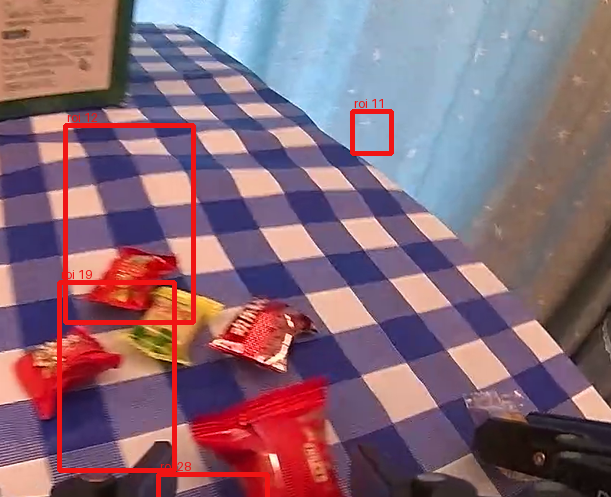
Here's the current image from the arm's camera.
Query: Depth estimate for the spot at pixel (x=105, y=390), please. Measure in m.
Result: Approximately 0.195 meters
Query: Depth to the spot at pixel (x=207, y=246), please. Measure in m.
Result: Approximately 0.281 meters
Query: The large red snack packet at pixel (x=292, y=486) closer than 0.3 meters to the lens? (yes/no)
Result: Yes
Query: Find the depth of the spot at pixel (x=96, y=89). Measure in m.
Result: Approximately 0.368 meters
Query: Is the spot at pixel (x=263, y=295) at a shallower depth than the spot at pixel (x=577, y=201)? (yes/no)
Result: Yes
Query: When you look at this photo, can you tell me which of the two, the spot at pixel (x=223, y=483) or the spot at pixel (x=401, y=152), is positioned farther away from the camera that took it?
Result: The spot at pixel (x=401, y=152)
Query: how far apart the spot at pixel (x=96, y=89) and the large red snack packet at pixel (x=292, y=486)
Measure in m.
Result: Approximately 0.331 meters
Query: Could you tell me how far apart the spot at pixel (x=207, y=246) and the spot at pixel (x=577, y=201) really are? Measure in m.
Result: Approximately 0.938 meters
